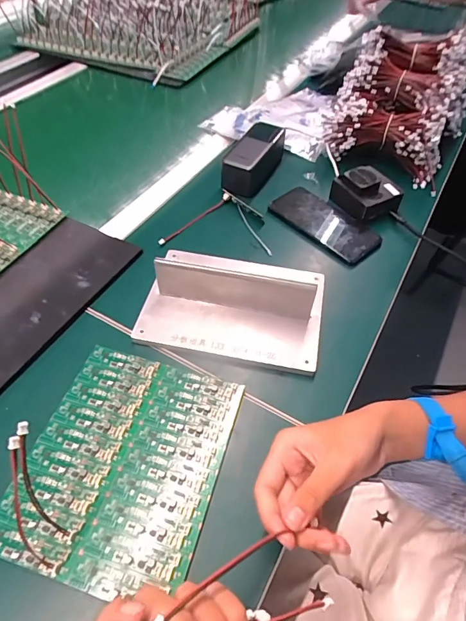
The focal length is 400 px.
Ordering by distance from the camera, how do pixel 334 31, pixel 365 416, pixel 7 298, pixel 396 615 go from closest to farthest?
1. pixel 365 416
2. pixel 396 615
3. pixel 7 298
4. pixel 334 31

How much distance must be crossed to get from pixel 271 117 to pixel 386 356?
3.217ft

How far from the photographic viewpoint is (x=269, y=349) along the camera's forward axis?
42.4 cm

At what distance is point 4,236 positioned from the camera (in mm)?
526

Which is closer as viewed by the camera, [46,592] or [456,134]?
[46,592]

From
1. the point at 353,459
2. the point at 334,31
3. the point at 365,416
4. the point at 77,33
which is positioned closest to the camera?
the point at 353,459

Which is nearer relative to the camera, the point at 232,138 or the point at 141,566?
the point at 141,566

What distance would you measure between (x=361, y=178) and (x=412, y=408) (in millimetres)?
339

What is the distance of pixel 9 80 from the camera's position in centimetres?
94.0

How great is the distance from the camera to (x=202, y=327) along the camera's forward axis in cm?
43.6

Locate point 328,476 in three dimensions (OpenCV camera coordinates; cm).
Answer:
(6.6, 11.5, 27.3)

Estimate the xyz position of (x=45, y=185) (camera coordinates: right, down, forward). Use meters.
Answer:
(-0.307, -0.205, 0.652)

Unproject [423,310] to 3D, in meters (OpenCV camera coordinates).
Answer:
(0.652, 0.001, 1.361)

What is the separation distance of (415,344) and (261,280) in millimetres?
1142

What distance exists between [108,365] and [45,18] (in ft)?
2.956

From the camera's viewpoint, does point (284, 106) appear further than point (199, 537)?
Yes

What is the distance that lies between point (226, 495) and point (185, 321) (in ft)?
0.600

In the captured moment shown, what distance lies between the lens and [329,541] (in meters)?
0.257

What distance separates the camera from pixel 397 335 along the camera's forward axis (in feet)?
4.537

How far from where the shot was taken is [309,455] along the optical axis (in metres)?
0.293

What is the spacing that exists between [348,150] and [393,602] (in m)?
0.584

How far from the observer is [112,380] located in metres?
0.404

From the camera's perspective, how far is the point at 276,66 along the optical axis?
1.821 m
